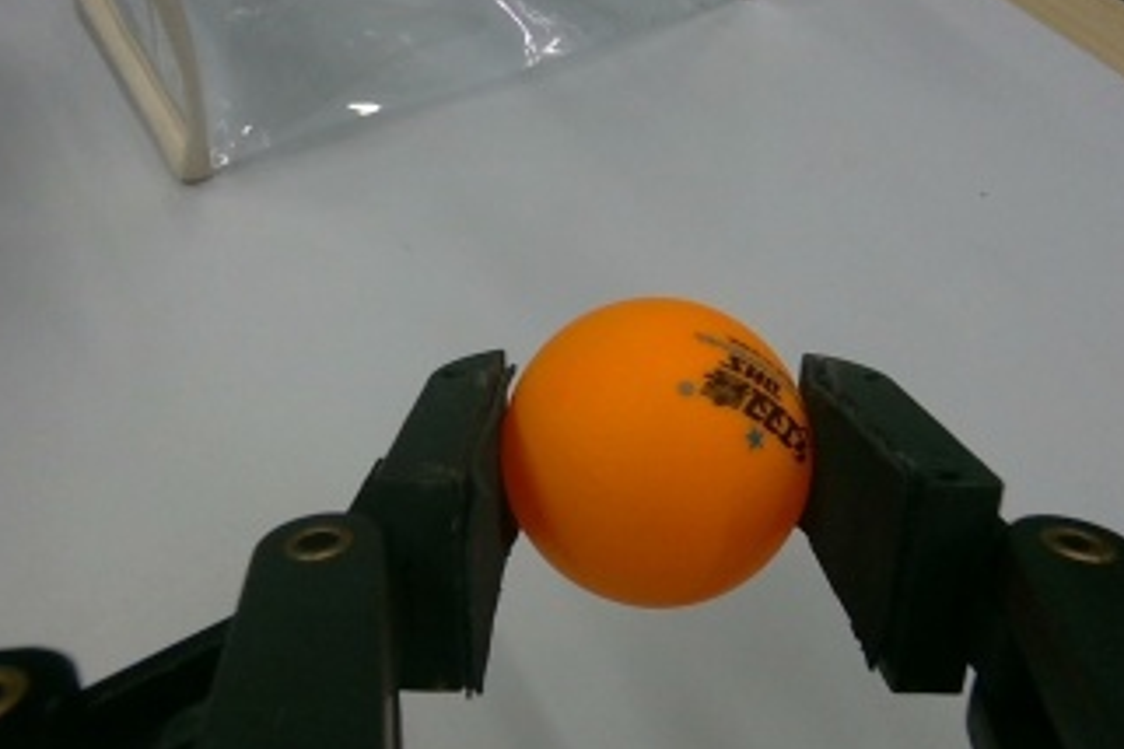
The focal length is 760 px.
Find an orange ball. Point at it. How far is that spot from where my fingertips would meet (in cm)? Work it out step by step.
Where the fingertips would meet: at (650, 414), depth: about 11.2 cm
Orange ball: at (656, 449), depth: about 8.3 cm
Ahead = object depth - fingertip depth = 8.3 - 11.2 = -2.9 cm
Right of the fingertips: about -0.2 cm
Down from the fingertips: about 0.2 cm
Distance = sqrt(ahead^2 + right^2 + down^2) = sqrt((-2.9)^2 + (-0.2)^2 + 0.2^2) = 2.9 cm
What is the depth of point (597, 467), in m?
0.084
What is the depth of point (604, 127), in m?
0.275
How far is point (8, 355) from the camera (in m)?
0.206
